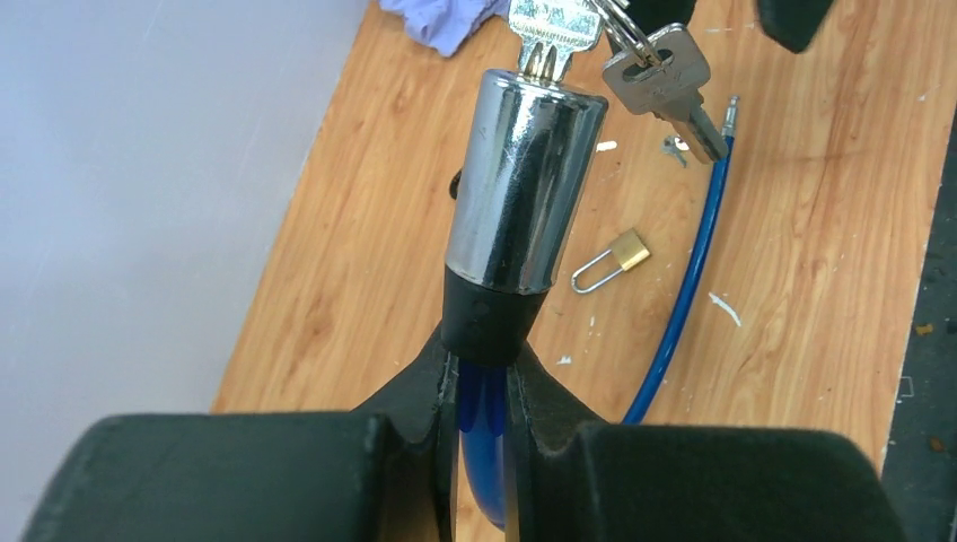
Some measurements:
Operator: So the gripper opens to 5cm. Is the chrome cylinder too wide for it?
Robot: no
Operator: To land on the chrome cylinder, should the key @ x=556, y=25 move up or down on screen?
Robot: down
